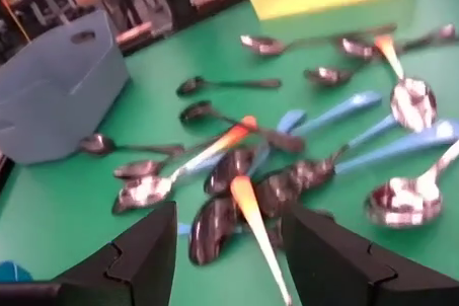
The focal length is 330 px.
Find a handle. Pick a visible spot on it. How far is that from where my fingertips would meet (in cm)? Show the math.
Where the fingertips would meet: at (229, 216), depth: about 11.0 cm
Handle: at (365, 99), depth: about 32.4 cm
Forward = object depth - fingertip depth = 32.4 - 11.0 = 21.4 cm
Right of the fingertips: about 15.5 cm
Down from the fingertips: about -7.8 cm
Total distance = sqrt(forward^2 + right^2 + down^2) = sqrt(21.4^2 + 15.5^2 + (-7.8)^2) = 27.6 cm
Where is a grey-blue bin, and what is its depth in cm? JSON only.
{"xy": [36, 105], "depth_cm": 41.6}
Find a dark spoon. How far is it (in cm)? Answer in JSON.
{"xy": [199, 110], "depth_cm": 42.5}
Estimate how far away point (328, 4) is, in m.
0.50
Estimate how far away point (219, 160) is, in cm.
33.2
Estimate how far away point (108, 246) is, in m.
0.07
